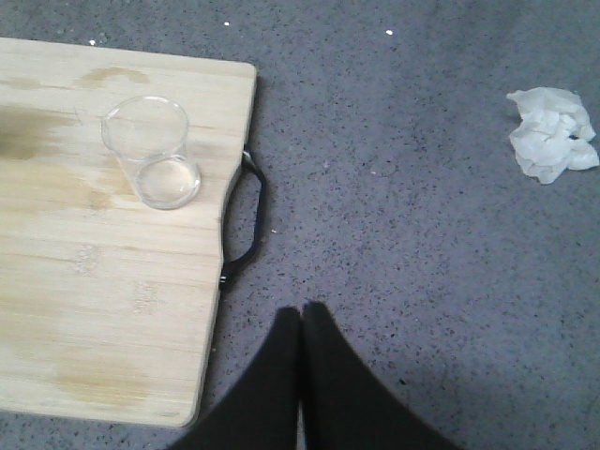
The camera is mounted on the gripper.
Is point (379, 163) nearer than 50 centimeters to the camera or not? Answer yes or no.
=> yes
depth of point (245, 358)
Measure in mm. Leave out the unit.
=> 283
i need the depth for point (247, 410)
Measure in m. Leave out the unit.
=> 0.07
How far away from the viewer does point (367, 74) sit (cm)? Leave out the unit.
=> 41
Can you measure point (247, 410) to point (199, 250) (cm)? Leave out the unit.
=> 23
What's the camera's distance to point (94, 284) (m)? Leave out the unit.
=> 0.28
